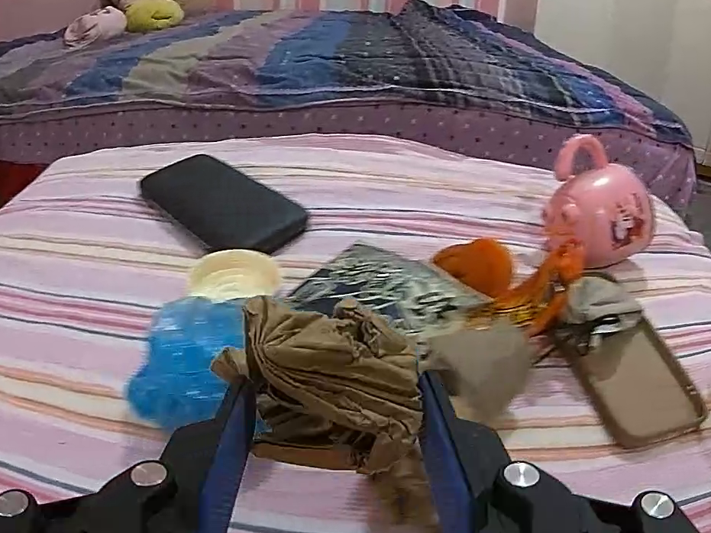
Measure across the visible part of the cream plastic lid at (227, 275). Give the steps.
Actual size ≈ 6.0 cm
Opposite edges: (189, 275), (280, 275)
Apparent size = 280 - 189 = 91 px
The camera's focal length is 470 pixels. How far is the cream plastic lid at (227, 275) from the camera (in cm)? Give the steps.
Distance from the camera = focal length · actual size / apparent size = 470 · 6.0 / 91 = 31.0 cm
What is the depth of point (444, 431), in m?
0.091
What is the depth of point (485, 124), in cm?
83.4
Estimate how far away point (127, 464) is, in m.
0.191
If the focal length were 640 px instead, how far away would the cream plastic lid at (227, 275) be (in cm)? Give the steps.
Distance from the camera = focal length · actual size / apparent size = 640 · 6.0 / 91 = 42.2 cm
